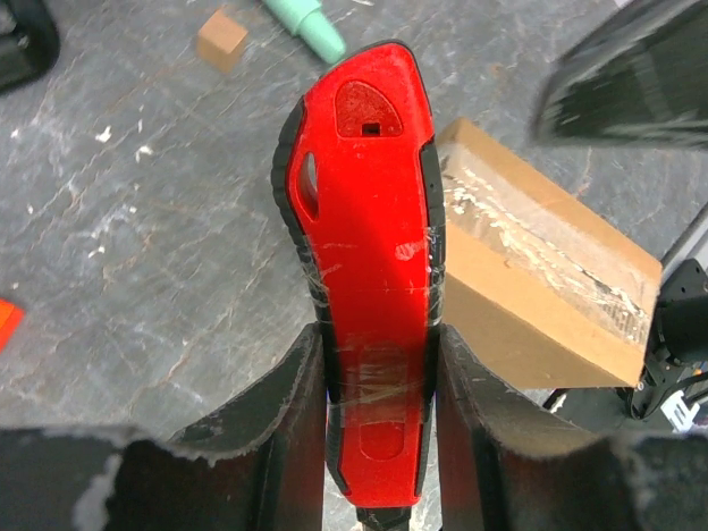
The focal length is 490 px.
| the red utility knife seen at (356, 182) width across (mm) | 34 |
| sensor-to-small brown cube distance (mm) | 335 |
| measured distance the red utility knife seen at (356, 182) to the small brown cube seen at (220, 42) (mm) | 285 |
